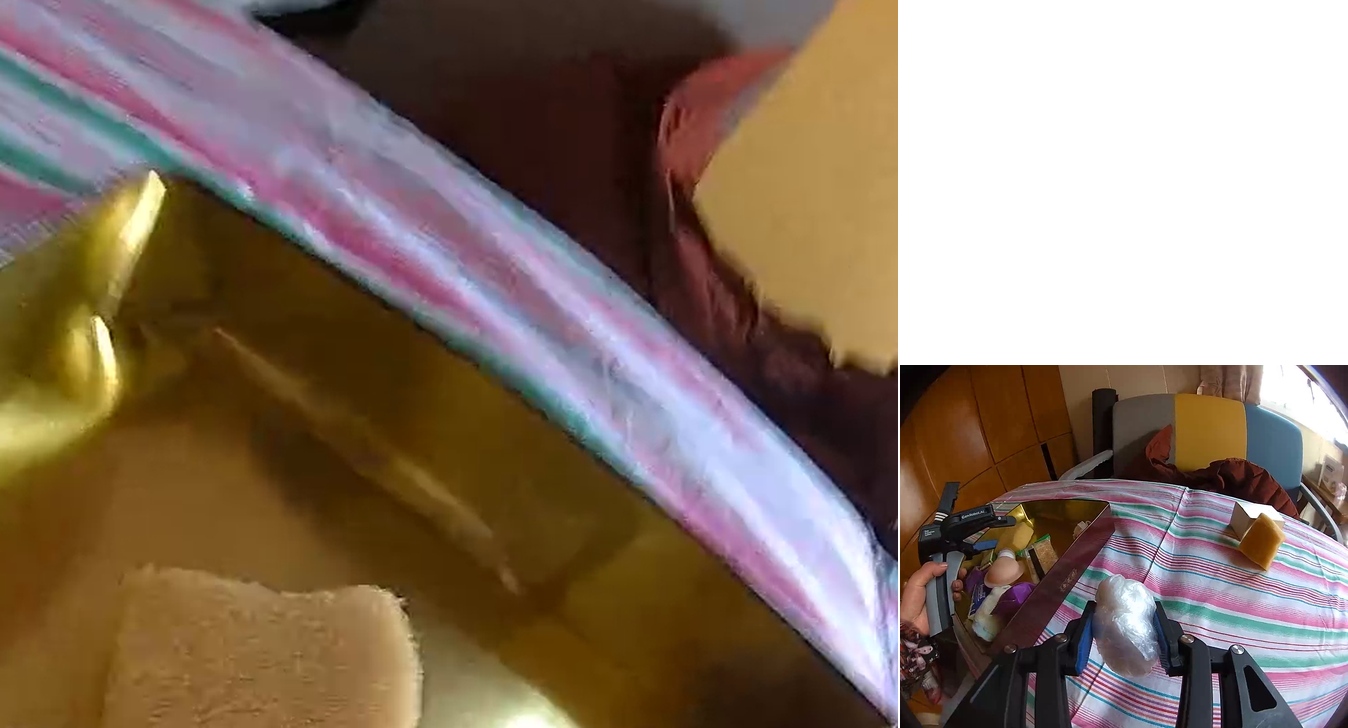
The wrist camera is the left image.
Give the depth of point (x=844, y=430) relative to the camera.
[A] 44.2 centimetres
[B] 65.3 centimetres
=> B
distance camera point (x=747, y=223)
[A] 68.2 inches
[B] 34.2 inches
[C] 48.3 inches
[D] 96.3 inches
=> B
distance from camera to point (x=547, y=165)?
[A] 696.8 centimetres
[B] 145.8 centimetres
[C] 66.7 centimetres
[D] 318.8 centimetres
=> C
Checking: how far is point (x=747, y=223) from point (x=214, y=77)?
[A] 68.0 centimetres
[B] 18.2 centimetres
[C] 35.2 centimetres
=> A
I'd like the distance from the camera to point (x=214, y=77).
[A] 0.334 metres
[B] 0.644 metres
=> A
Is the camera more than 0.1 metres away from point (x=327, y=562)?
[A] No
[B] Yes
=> B
